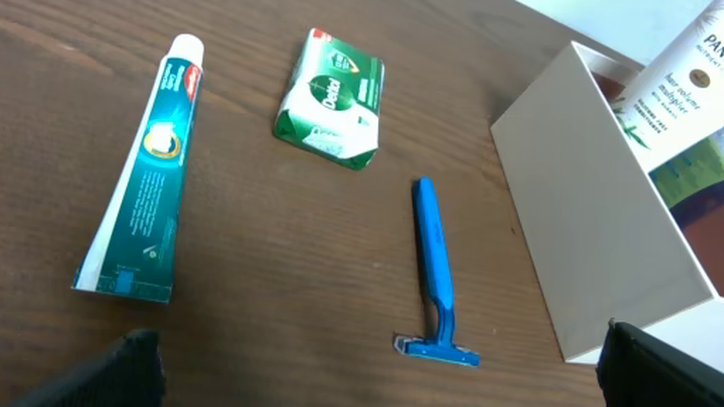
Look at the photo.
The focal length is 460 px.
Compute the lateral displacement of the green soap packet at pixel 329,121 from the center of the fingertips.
Left 2.3 cm

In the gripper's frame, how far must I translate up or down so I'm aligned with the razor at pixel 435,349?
Down 9.2 cm

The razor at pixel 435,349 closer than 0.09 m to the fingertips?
No

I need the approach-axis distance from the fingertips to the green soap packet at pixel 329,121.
17.3 cm

